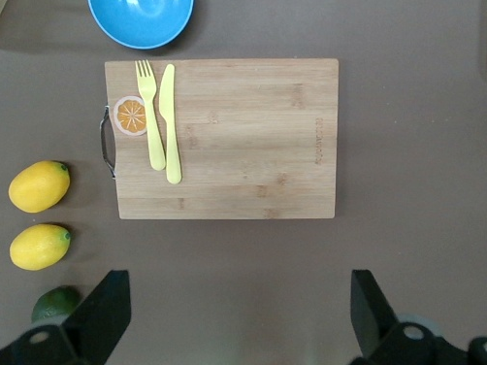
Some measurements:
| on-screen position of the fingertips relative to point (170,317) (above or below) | above |
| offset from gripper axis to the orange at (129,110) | left 18.3 centimetres, then up 6.7 centimetres |
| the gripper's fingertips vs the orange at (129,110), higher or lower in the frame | lower |
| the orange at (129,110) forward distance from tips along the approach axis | 37.5 centimetres |
